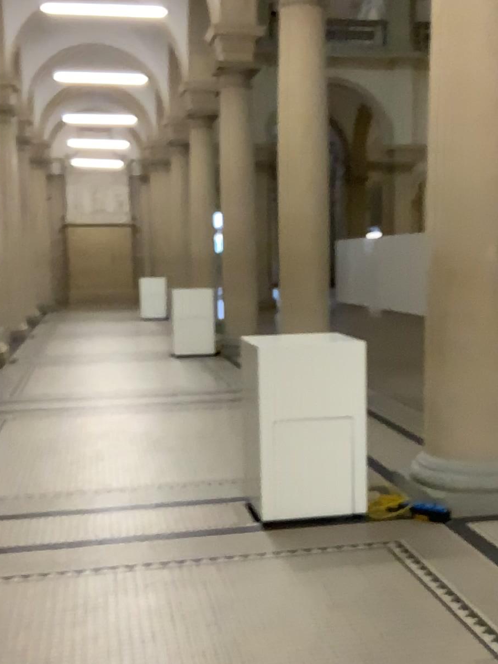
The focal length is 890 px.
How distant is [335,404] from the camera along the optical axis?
4.85m

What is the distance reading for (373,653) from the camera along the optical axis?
10.6 feet

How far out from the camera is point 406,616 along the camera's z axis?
3.55m

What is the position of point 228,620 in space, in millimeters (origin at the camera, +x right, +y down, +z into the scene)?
(-84, 1170, 3561)

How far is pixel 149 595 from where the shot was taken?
3842 millimetres

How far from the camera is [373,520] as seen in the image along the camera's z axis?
4795 millimetres

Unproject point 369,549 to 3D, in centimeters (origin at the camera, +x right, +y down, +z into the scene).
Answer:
(60, 108, 435)

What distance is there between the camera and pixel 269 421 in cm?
477

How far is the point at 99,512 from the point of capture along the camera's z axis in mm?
4922

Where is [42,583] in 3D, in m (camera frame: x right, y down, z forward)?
(-0.94, 1.14, 4.03)

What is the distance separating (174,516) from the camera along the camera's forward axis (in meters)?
4.89

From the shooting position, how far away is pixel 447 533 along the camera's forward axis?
4548 millimetres
